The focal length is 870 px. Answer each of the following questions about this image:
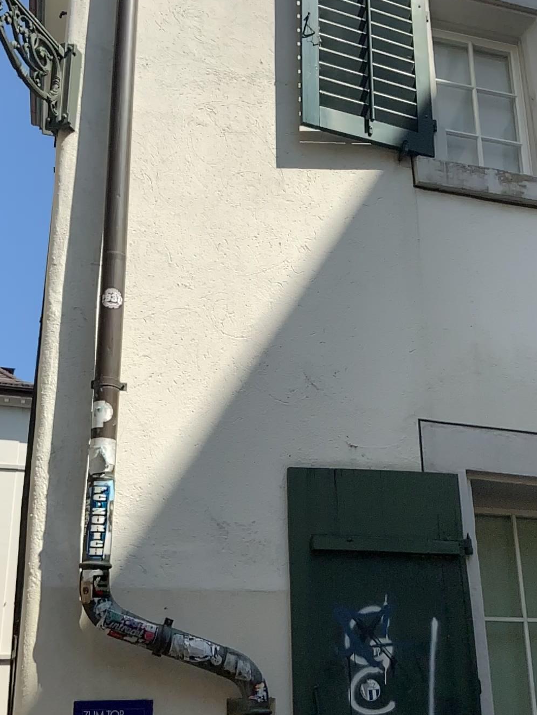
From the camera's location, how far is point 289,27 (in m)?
4.45

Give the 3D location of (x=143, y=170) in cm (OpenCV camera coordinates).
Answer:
(-56, -84, 396)

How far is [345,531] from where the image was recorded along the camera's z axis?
3.55 m

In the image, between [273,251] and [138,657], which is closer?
[138,657]

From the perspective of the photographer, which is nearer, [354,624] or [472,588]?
[354,624]

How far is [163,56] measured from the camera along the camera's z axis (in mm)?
4224

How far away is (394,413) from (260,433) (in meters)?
0.63

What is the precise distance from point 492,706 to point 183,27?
348cm

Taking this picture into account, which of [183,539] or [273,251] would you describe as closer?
[183,539]

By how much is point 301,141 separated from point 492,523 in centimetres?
206

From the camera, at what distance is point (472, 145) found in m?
4.66

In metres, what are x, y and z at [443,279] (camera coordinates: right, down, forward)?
(0.84, -0.37, 4.18)

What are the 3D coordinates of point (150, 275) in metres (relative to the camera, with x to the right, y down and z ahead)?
(-0.50, -0.35, 3.77)

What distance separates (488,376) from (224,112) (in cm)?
177

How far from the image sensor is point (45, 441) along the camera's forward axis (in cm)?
337

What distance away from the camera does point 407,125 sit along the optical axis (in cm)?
448

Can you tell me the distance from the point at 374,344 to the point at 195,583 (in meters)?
1.36

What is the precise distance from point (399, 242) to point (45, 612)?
2318mm

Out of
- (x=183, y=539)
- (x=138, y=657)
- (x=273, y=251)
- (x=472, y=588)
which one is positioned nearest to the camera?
(x=138, y=657)

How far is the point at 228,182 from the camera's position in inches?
160

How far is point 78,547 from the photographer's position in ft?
10.7

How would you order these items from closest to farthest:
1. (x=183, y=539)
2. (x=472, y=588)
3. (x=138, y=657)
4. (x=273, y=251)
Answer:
(x=138, y=657), (x=183, y=539), (x=472, y=588), (x=273, y=251)

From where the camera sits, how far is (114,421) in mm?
3458
